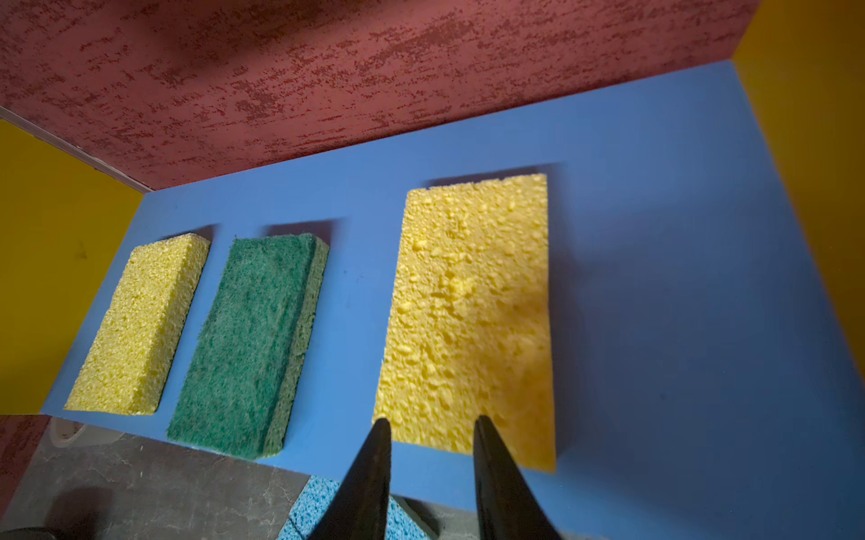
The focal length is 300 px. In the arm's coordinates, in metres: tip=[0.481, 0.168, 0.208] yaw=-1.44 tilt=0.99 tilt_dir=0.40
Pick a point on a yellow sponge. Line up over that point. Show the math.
Yellow sponge: pixel (468, 317)
Spot straight below the gripper: (453, 433)
Offset right in the image ≈ 0.010 m
Offset up in the image ≈ 0.043 m
Image right, in the arm's axes = (cos(yaw), sin(yaw)) = (cos(-1.44), sin(-1.44)) = (0.130, -0.991)
Image up, in the arm's axes = (-sin(yaw), cos(yaw)) = (0.991, 0.130)
Move = offset right * image right + offset up * image up = 0.010 * (0.130, -0.991) + 0.043 * (0.991, 0.130) = (0.044, -0.004) m
New position = tip + move = (0.481, 0.168) + (0.044, -0.004) = (0.525, 0.164) m
Length of the move = sqrt(0.044^2 + (-0.004)^2) = 0.044 m
Lined up to begin with (within 0.02 m)? 0.044 >= 0.02, so no
